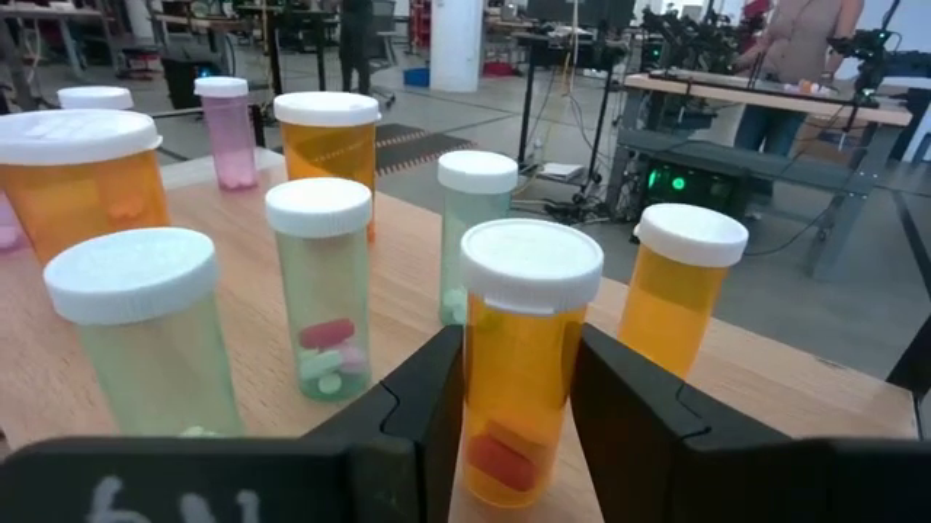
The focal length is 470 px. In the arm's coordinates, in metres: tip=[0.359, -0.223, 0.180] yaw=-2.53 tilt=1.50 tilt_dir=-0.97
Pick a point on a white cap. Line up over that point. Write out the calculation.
White cap: at (134, 275)
Where the gripper would land: (505, 469)
Error right in the image ≈ -0.074 m
Error up in the image ≈ -0.013 m (measured in the arm's xy plane; from this camera angle, the point appears above the landing spot)
Image right, in the arm's axes = (cos(yaw), sin(yaw)) = (cos(-2.53), sin(-2.53)) = (-0.819, -0.574)
Image up, in the arm's axes = (-sin(yaw), cos(yaw)) = (0.574, -0.819)
Move = error right × image right + error up × image up = -0.074 × (-0.819, -0.574) + (-0.013) × (0.574, -0.819) = (0.053, 0.053) m
Goal = tip + move = (0.359, -0.223) + (0.053, 0.053) = (0.412, -0.170) m
Length of the move = √(0.053² + 0.053²) = 0.075 m
Lined up to begin with (within 0.02 m)? 0.075 ≥ 0.02, so no
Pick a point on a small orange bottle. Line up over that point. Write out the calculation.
Small orange bottle: at (693, 238)
Where the gripper would land: (505, 469)
Error right in the image ≈ 0.048 m
Error up in the image ≈ 0.024 m
Image right, in the arm's axes = (cos(yaw), sin(yaw)) = (cos(-2.53), sin(-2.53)) = (-0.819, -0.574)
Image up, in the arm's axes = (-sin(yaw), cos(yaw)) = (0.574, -0.819)
Move = error right × image right + error up × image up = 0.048 × (-0.819, -0.574) + 0.024 × (0.574, -0.819) = (-0.026, -0.047) m
Goal = tip + move = (0.359, -0.223) + (-0.026, -0.047) = (0.333, -0.270) m
Length of the move = √((-0.026)² + (-0.047)²) = 0.054 m
Lined up to begin with (within 0.02 m)? 0.054 ≥ 0.02, so no
